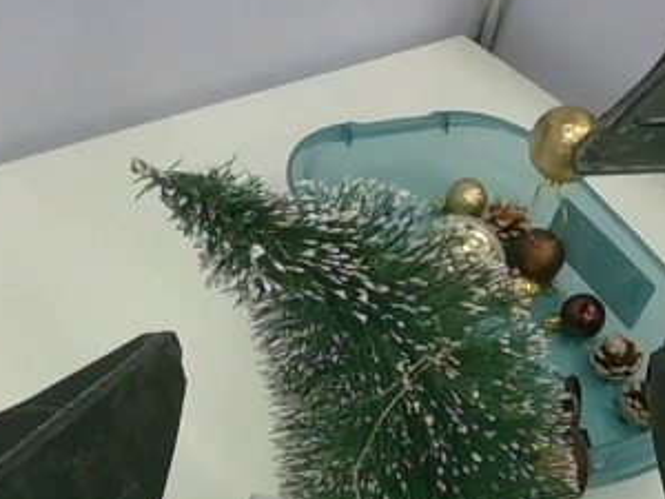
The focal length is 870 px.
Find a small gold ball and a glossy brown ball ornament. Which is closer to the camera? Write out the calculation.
Small gold ball: pixel (557, 136), depth ≈ 40.3 cm
Glossy brown ball ornament: pixel (537, 253), depth ≈ 73.0 cm
Comparison: 40.3 < 73.0
Closer to the camera: small gold ball
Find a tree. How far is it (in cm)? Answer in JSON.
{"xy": [415, 393], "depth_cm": 22.9}
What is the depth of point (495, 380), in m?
0.243
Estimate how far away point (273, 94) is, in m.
0.902
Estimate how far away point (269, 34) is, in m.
0.886
